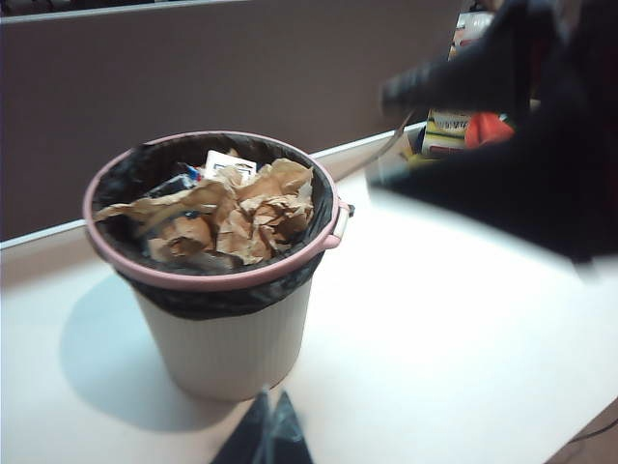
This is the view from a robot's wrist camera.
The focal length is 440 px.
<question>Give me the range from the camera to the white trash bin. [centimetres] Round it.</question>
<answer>47 centimetres.</answer>
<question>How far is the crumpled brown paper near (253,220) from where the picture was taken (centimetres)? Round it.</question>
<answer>40 centimetres.</answer>
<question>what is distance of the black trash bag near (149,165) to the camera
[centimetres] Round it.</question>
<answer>50 centimetres.</answer>
